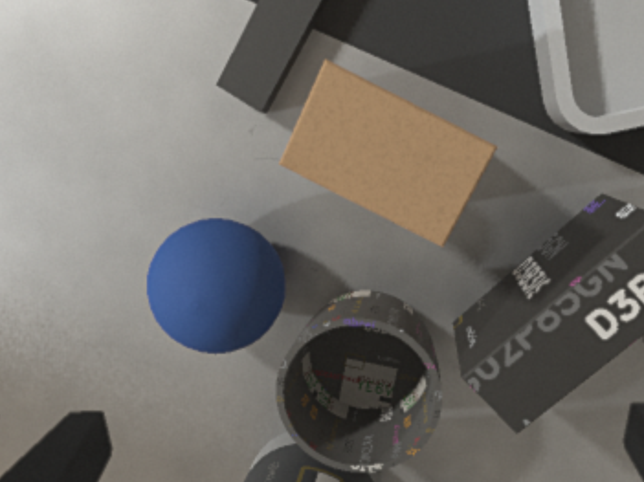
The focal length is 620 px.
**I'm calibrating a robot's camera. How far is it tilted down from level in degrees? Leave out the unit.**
76

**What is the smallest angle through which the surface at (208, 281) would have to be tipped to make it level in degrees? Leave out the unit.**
21

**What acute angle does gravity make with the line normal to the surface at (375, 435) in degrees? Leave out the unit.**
87

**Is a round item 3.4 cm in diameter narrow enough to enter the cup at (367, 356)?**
Yes.

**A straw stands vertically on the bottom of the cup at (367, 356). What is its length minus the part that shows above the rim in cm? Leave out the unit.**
4.7

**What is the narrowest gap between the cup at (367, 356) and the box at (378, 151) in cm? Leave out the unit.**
4.2

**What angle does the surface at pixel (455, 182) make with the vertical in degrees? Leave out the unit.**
90

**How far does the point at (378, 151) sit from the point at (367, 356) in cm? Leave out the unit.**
13.2

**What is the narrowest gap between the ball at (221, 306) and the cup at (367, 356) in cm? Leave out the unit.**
1.1

